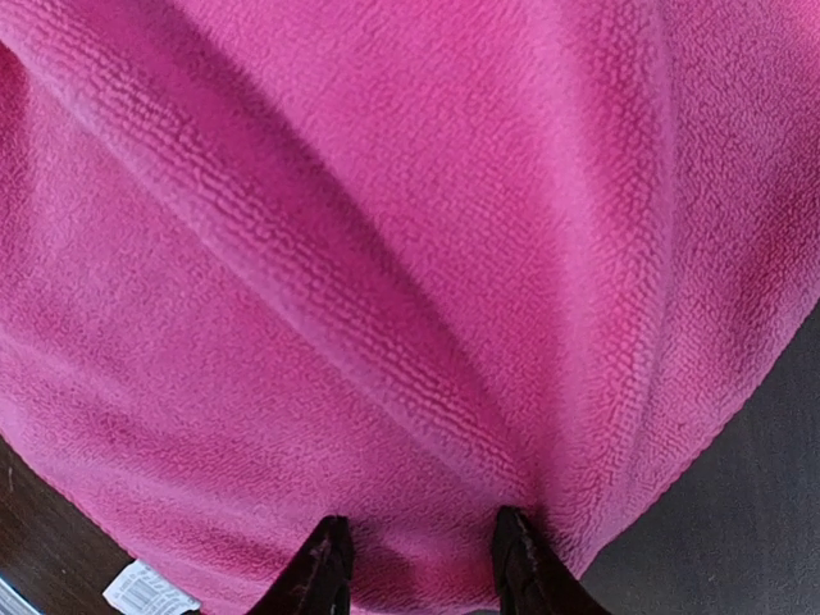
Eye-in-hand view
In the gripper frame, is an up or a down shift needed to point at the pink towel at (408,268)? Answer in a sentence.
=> Move up.
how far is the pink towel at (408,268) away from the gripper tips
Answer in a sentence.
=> It measures 6.4 centimeters.
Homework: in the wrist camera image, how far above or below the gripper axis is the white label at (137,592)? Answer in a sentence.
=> Offset is 4.8 centimeters down.
